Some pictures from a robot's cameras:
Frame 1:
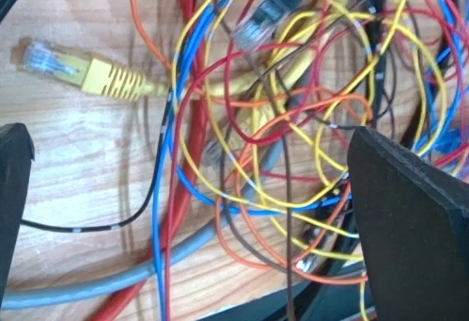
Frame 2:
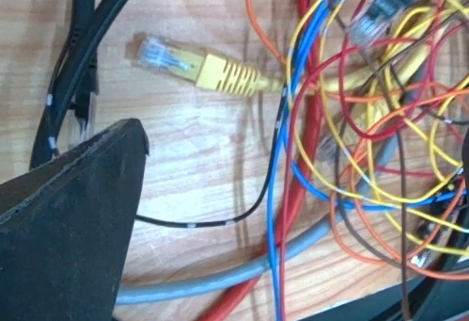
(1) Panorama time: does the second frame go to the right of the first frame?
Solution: No.
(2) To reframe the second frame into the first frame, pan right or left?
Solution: Right.
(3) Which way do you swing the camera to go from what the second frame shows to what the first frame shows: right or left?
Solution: Right.
